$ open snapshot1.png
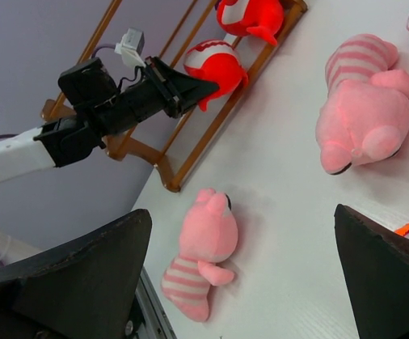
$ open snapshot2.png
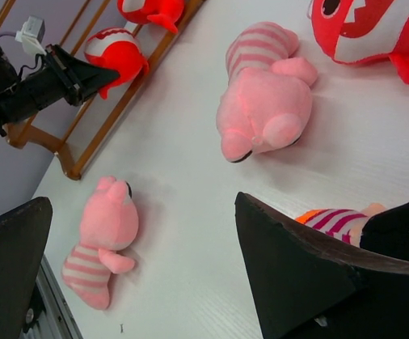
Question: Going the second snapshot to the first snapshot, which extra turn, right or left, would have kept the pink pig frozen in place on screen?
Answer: right

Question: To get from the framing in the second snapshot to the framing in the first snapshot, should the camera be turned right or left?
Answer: left

